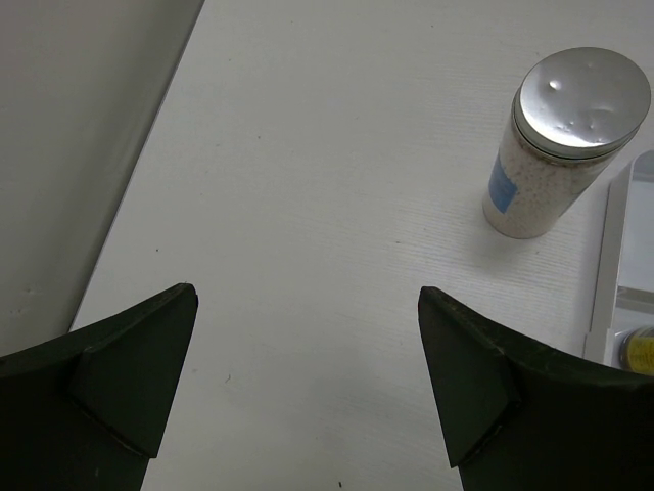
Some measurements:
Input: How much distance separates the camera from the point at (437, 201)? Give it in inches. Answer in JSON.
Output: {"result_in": 13.7}
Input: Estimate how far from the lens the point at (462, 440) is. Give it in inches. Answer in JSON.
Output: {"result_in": 4.1}
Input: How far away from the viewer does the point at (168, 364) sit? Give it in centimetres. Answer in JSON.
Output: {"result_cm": 12.5}
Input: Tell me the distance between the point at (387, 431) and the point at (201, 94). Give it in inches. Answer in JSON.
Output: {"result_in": 15.4}
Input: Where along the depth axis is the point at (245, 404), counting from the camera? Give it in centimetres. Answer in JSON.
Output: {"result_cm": 34.6}
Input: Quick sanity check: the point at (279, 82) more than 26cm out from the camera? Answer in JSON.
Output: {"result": true}
